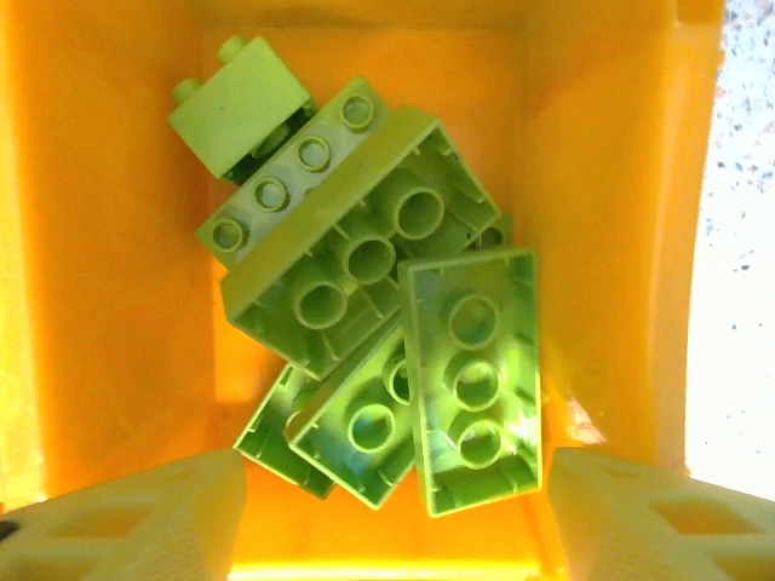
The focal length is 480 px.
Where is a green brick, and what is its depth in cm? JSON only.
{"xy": [469, 303], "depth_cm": 11.6}
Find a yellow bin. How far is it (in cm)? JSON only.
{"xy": [574, 103], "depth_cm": 10.5}
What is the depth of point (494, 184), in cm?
14.9
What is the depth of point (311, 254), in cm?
11.2
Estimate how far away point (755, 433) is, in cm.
16.6
